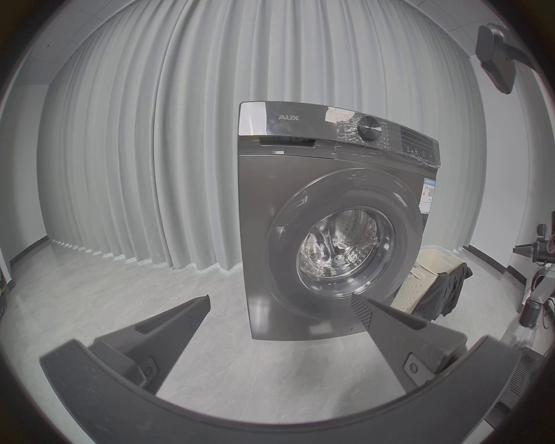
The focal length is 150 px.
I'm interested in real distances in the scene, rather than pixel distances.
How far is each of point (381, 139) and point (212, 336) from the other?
3.121 ft

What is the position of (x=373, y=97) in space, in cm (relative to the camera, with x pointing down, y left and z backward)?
(-80.3, -62.5, -68.6)

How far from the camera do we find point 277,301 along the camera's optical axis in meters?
0.455

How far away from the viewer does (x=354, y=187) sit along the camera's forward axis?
1.034ft

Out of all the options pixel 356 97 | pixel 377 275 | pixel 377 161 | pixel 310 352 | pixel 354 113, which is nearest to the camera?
pixel 354 113

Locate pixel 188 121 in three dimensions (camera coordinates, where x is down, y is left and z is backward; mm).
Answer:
(-583, 513, -698)

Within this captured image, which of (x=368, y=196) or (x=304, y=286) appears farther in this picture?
(x=304, y=286)

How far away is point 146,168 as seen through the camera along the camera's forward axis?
0.751m

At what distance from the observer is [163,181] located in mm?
784

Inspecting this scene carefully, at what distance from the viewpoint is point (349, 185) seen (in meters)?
0.314

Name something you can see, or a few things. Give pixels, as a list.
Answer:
- machine (335, 219)
- basket (425, 268)
- clothes (445, 291)

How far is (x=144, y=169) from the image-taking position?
0.751 m

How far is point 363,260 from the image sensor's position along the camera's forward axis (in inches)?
18.35

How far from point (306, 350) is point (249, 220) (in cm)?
61.0

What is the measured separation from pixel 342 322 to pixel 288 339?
23.6cm

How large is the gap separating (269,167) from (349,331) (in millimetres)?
731

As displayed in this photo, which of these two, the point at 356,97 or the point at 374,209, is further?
the point at 356,97

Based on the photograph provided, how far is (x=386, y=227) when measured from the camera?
0.377 metres
